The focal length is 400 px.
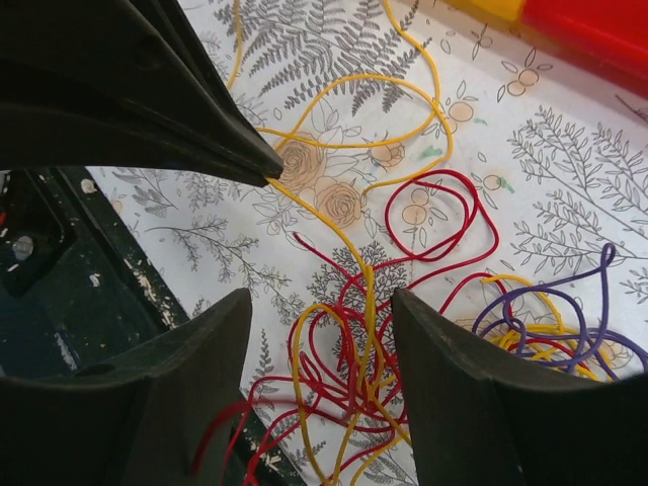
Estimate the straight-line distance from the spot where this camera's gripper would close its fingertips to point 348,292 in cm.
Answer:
6.9

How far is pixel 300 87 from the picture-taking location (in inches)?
9.78

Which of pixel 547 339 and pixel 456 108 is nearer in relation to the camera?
pixel 547 339

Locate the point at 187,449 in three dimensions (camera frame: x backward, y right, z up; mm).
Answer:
(-84, -29, -43)

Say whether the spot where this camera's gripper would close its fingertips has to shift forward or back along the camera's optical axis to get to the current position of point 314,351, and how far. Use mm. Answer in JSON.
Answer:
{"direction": "forward", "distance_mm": 68}

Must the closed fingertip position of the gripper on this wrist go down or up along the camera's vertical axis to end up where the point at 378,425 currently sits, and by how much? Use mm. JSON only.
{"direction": "down", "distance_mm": 71}

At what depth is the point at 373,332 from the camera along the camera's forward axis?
0.669 ft

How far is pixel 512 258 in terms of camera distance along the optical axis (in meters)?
0.192

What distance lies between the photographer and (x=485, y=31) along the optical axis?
21.5 centimetres

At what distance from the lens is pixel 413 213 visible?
0.212m

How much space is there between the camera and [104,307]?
0.278 meters

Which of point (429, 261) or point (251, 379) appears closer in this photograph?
point (429, 261)

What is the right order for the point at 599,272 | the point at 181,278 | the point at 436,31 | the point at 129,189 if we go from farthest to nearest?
the point at 129,189, the point at 181,278, the point at 436,31, the point at 599,272

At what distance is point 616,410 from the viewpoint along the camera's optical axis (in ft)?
0.132

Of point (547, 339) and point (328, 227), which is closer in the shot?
point (547, 339)

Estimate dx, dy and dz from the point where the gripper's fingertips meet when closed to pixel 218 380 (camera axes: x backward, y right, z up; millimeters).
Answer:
(44, -27, -16)

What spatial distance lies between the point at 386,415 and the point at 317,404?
0.122ft

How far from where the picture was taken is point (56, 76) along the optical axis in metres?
0.083

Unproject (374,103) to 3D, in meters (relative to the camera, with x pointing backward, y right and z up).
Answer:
(-0.230, 0.029, 0.083)

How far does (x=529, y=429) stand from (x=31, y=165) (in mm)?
114

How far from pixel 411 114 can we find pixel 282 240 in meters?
0.102

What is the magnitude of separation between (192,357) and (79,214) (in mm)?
275

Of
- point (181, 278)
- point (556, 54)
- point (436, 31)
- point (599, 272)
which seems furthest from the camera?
point (181, 278)

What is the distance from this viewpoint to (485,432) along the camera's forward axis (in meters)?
0.065

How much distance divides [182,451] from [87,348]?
0.238 meters

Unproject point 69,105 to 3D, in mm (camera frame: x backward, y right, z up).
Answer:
(-90, -58, 32)

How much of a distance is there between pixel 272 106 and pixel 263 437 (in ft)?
0.658
